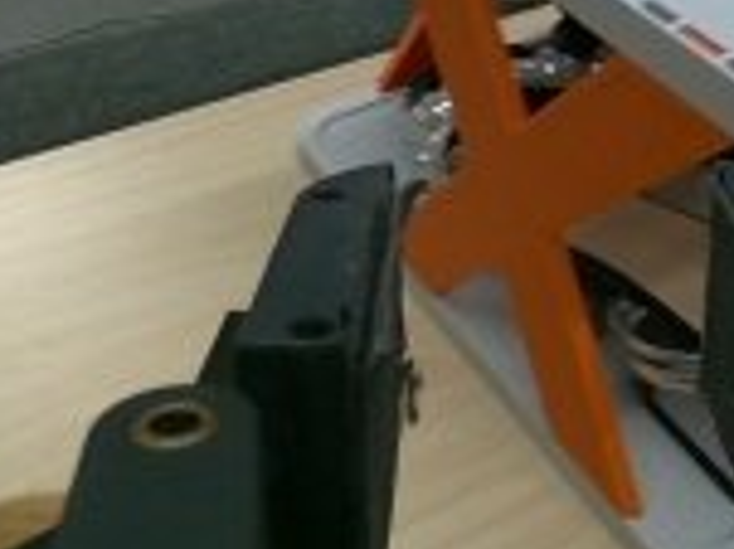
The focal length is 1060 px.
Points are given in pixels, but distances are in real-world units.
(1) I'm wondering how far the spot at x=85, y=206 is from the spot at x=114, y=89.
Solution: 115.1 cm
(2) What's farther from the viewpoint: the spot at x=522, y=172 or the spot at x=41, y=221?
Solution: the spot at x=41, y=221
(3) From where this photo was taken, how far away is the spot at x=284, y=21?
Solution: 165.1 cm
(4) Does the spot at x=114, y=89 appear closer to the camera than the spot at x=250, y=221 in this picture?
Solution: no
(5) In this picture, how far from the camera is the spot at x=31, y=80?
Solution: 156.2 cm
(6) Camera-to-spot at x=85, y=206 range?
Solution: 44.0 cm
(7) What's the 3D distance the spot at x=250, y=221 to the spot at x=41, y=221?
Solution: 8.2 cm
